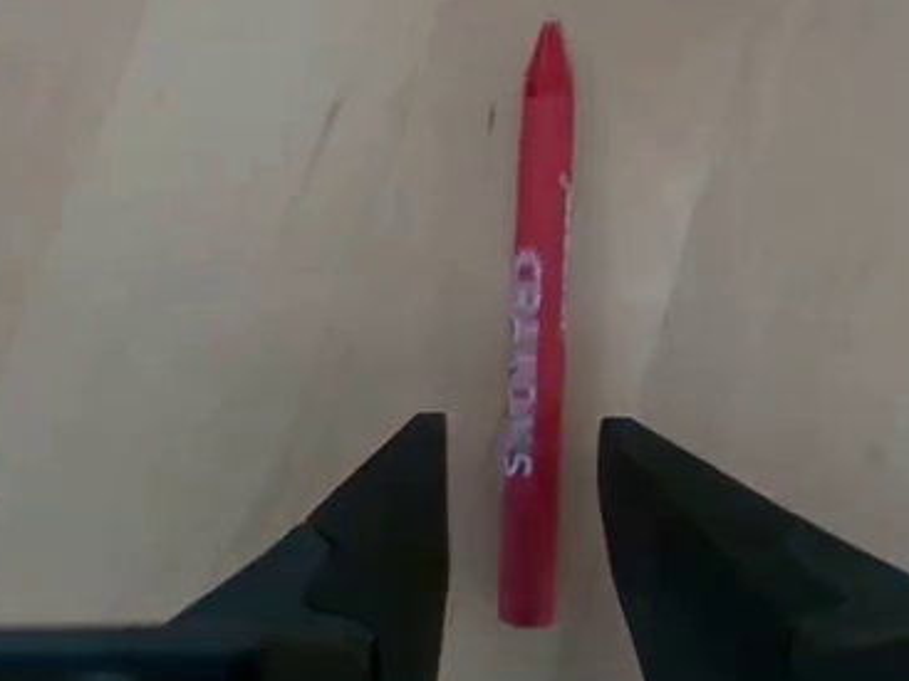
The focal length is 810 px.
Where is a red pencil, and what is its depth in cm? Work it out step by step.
Location: (533, 451)
Edge pixels: (526, 625), (549, 24)
Size in the image = √((549 − 526)² + (625 − 24)²) = 601 px
Physical size ≈ 9.0 cm
Distance = focal length × physical size ÷ size in the image = 810 × 9.0 ÷ 601 = 12.1 cm
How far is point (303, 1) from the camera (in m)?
0.13
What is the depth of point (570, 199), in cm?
12.3
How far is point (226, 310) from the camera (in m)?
0.13
